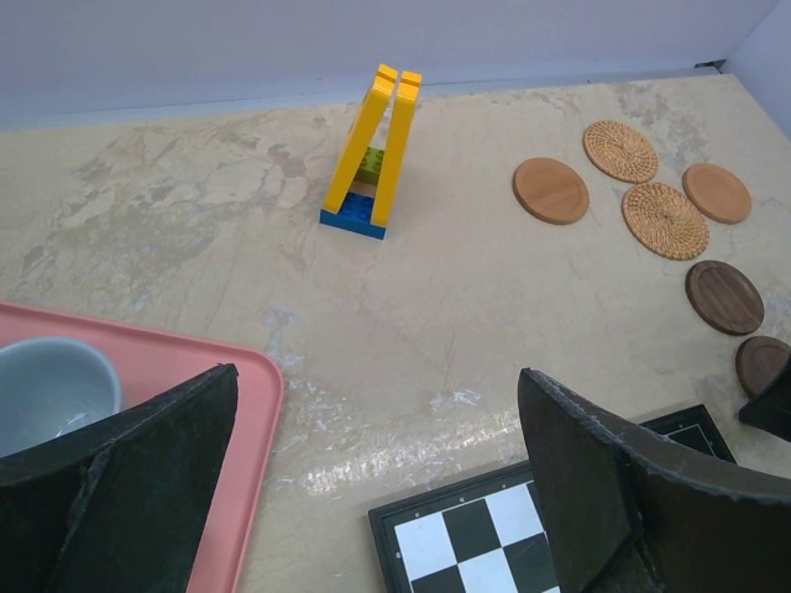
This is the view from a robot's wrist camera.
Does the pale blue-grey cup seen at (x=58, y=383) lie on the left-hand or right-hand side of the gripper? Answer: left
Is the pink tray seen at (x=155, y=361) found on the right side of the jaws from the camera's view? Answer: no
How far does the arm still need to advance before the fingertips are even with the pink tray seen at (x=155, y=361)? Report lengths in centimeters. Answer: 13.5
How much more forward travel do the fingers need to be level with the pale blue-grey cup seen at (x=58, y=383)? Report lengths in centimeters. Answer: 8.5
